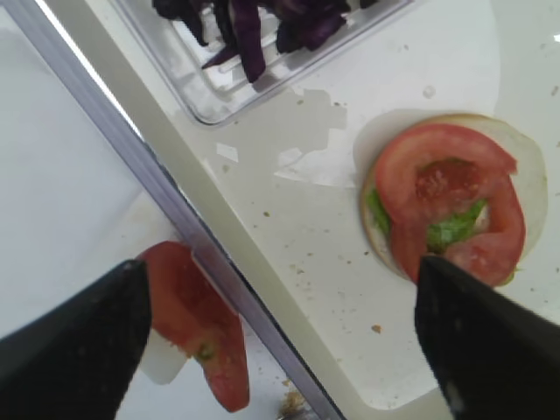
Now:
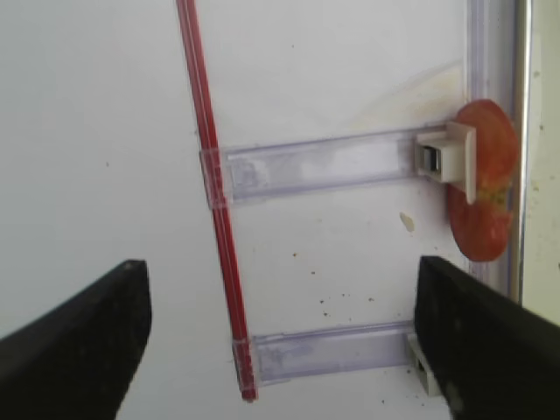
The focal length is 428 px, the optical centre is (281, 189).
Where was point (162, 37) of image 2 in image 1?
out of view
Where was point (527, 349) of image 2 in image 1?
on the gripper
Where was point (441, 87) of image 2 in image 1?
[137, 223]
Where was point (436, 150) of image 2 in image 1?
hidden
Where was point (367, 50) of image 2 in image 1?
[35, 225]
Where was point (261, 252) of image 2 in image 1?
out of view
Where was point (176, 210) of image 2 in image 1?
out of view
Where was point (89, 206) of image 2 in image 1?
out of view
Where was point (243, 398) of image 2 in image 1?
out of view
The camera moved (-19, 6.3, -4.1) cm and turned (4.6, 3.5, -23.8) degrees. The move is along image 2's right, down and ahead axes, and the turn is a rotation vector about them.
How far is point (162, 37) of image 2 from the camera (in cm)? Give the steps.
Match in image 1: out of view, so can't triangulate
Estimated depth ≈ 25.2 cm
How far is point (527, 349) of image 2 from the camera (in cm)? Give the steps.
Match in image 1: it moves with the camera, so can't triangulate
Estimated depth ≈ 7.2 cm
